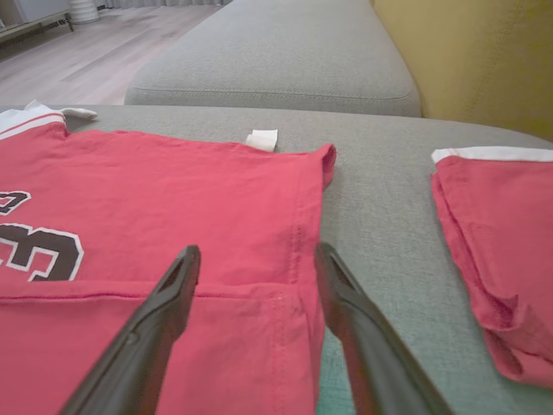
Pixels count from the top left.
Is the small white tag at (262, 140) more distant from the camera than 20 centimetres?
Yes.
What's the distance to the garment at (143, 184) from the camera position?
21.2 centimetres.
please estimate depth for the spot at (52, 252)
16.0 centimetres.
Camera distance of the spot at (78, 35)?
225.2 centimetres.
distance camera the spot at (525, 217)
17.9 centimetres.
